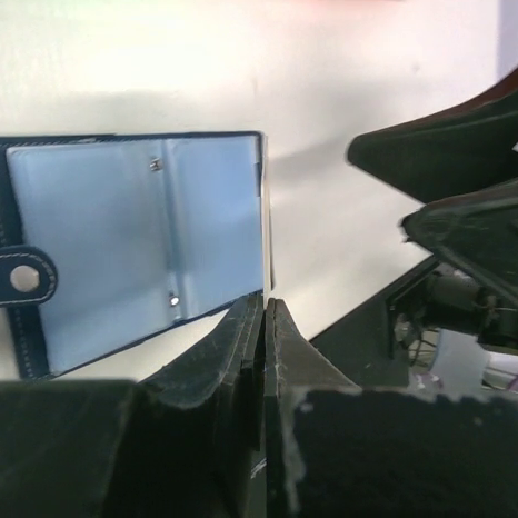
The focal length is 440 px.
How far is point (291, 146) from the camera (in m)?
0.30
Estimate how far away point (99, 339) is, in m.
0.20
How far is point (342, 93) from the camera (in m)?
0.34
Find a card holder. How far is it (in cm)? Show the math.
Location: (143, 222)
Opposite edges: (106, 135), (111, 352)
Size in pixels = √((111 - 106)² + (352 - 135)²) = 217 px
Physical size ≈ 10.1 cm
Distance = focal length · physical size / size in pixels = 440 · 10.1 / 217 = 20.5 cm
